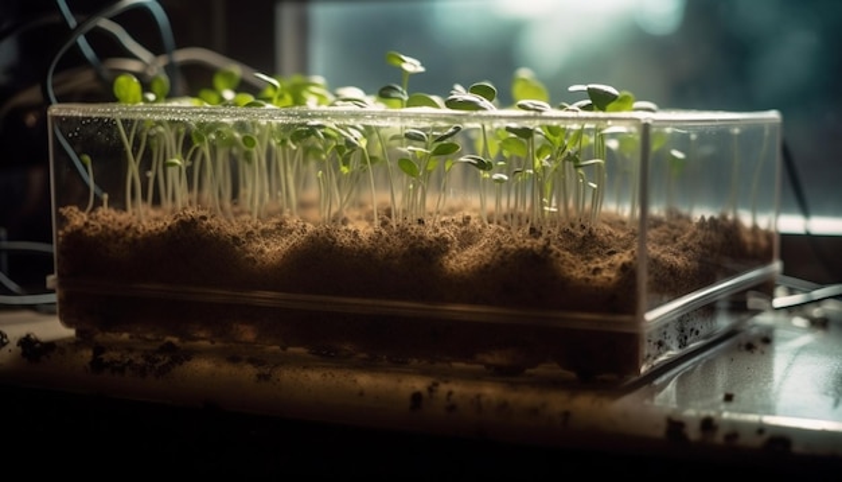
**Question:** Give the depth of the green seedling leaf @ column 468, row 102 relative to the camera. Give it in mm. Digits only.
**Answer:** 506

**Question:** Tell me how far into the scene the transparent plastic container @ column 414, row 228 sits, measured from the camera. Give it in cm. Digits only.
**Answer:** 51.4

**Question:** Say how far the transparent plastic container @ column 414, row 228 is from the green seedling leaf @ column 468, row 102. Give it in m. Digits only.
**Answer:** 0.048

